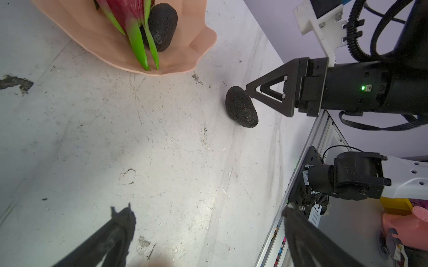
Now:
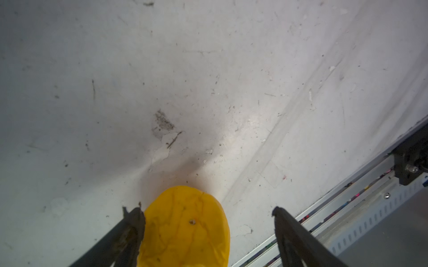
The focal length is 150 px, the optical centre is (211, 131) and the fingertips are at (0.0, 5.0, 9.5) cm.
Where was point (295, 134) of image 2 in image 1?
[224, 216]
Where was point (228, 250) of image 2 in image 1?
out of view
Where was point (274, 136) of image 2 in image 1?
[213, 223]
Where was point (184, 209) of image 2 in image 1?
out of view
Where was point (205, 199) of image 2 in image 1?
out of view
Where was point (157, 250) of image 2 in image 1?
out of view
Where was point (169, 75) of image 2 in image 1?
[144, 213]
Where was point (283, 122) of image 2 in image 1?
[215, 211]
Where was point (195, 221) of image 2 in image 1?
out of view
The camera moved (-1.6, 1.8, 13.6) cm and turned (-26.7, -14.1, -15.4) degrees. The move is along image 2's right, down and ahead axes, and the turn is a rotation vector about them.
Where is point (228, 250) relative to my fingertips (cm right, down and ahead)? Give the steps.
Match in image 1: out of view, so can't triangulate
Depth by eye ≈ 9.6 cm
Right of the camera ≈ 1.1 cm
Down from the camera ≈ 7.2 cm
Offset = (right, down, depth) - fingertips = (1.1, 7.2, 9.6) - (0.0, 5.0, 9.5) = (1.1, 2.2, 0.1) cm
Would the fingertips close on that exact spot? no
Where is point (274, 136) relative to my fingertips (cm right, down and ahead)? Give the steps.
Match in image 1: (213, 223)
Lens distortion: small
Corrected for the turn = (213, 223) rotated by (26.7, 14.1, 15.4) degrees = (235, 147)
Shift in x = 235 - 274 = -39 px
Pixels from centre = 235 - 211 = 24 px
Depth = (focal length × move right - pixels from centre × move ahead) / shift = (150 × (-1.6) - 24 × 13.6) / (-39) = (-240 - 326.4) / (-39) = -566.4 / (-39) = 14.5 cm
Right of the camera = (x - centre x) × depth / focal length = (274 - 211) × 14.5 / 150 = 6.1 cm
Down from the camera = (y - centre y) × depth / focal length = (136 - 131) × 14.5 / 150 = 0.5 cm
Offset = (right, down, depth) - fingertips = (6.1, 0.5, 14.5) - (0.0, 5.0, 9.5) = (6.1, -4.5, 5.0) cm
Would the fingertips close on that exact spot? no
